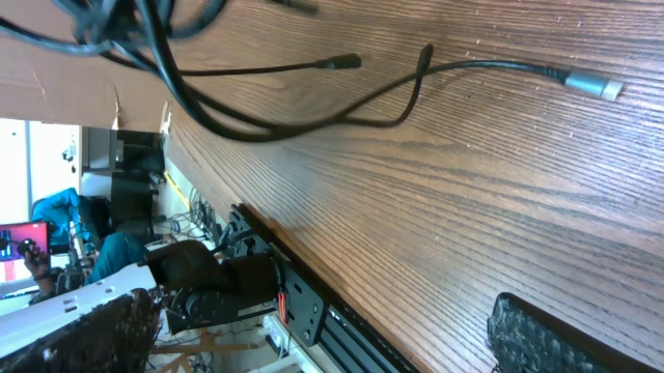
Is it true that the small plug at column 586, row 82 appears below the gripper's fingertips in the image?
nope
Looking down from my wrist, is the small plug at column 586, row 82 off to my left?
nope
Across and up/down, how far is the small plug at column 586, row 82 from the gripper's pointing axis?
right by 6.4 inches, then up by 1.7 inches
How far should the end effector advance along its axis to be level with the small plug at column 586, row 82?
5.8 inches
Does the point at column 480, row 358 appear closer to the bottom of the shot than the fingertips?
yep
